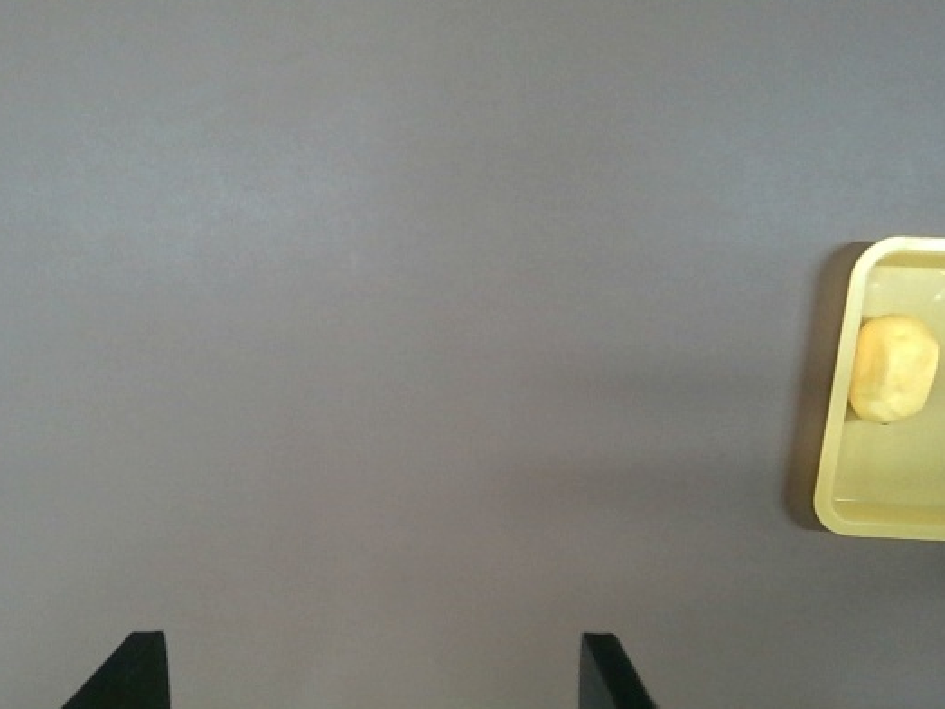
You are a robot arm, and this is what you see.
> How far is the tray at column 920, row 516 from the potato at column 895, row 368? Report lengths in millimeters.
151 millimeters
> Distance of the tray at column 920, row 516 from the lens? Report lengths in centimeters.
The depth is 62.3 centimeters.
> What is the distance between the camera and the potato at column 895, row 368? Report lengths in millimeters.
It's 571 millimeters away.
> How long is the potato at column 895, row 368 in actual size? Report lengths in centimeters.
close to 9.1 centimeters
